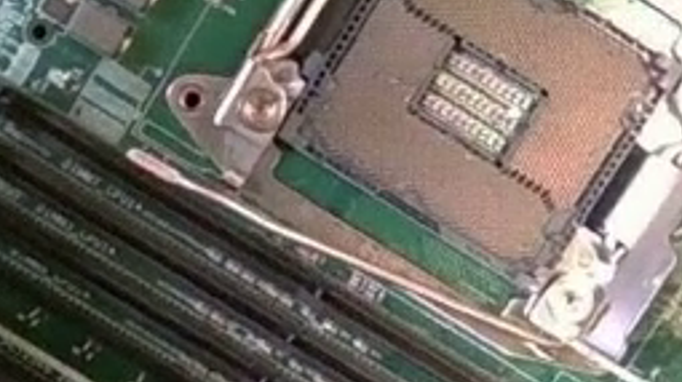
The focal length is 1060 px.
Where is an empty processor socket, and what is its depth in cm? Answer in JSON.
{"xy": [477, 100], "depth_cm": 20.1}
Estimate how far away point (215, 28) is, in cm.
20.3
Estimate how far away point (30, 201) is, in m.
0.21
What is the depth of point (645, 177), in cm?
19.7
